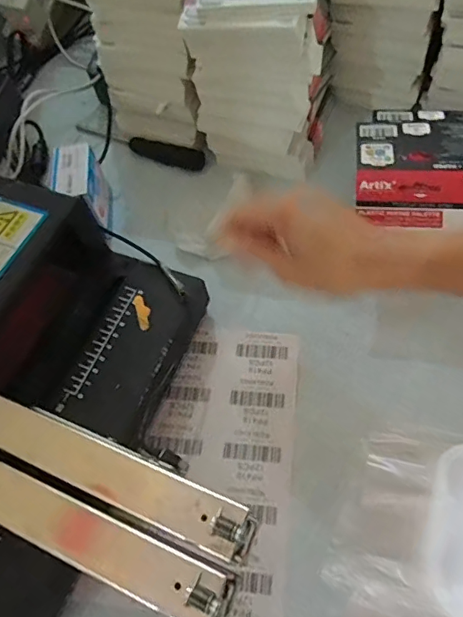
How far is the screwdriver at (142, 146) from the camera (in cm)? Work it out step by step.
Edge pixels: (77, 129), (210, 159)
Real size across the view ~ 15.6 cm
Size in the image = sqrt((210 - 77)**2 + (159 - 129)**2) = 136 px
Focal length ~ 480 px
Depth = focal length * real size / size in the image = 480 * 15.6 / 136 = 55.1 cm
